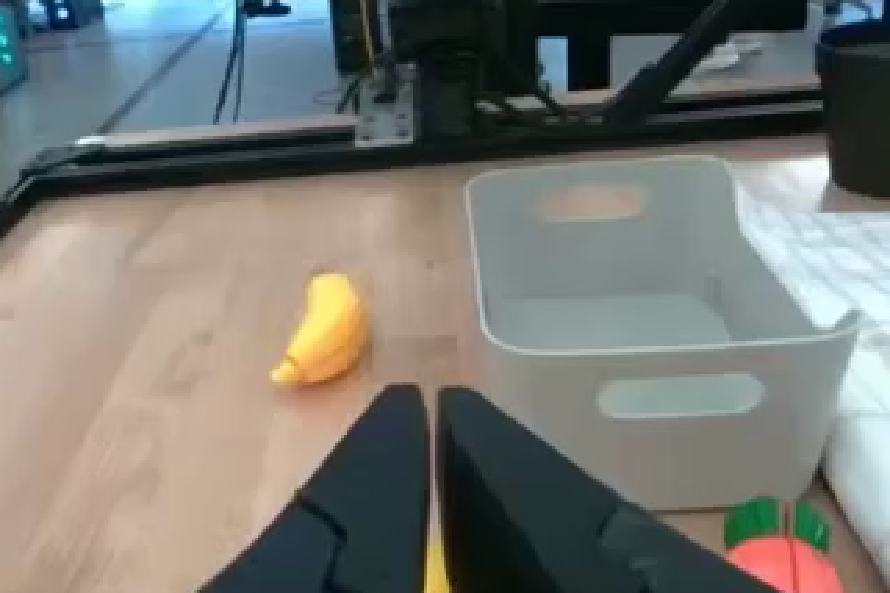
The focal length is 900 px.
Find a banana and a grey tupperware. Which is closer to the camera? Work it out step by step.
Banana: pixel (331, 339), depth ≈ 46.2 cm
Grey tupperware: pixel (664, 361), depth ≈ 31.0 cm
Depths: 31.0 < 46.2
Closer to the camera: grey tupperware
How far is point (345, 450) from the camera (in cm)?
8.6
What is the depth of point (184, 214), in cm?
70.1
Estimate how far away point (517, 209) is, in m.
0.487
